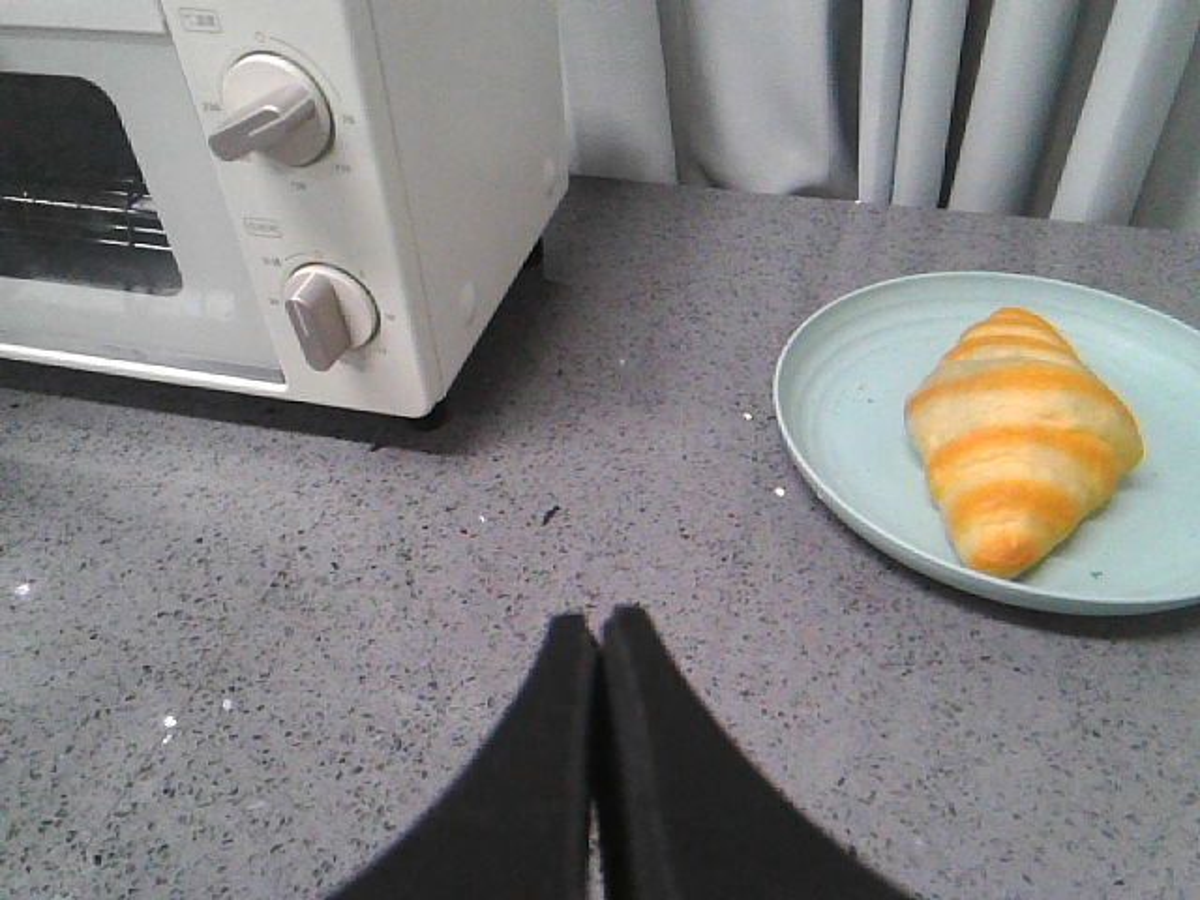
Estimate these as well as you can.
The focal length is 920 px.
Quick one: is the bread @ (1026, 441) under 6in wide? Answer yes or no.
yes

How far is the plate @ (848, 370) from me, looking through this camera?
Approximately 43.6cm.

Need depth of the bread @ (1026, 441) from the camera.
Approximately 33.6cm.

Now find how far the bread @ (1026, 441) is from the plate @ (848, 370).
~11.2cm

